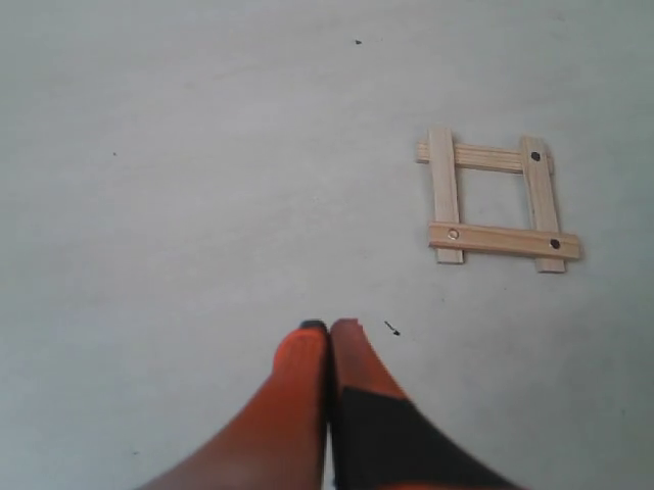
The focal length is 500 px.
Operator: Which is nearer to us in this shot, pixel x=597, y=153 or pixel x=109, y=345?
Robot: Pixel x=109, y=345.
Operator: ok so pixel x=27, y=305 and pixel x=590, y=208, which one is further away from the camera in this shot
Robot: Pixel x=590, y=208.
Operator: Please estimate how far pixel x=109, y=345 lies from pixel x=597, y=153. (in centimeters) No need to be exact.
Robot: Approximately 42 centimetres.
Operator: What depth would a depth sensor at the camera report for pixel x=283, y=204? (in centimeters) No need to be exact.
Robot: Approximately 37 centimetres.
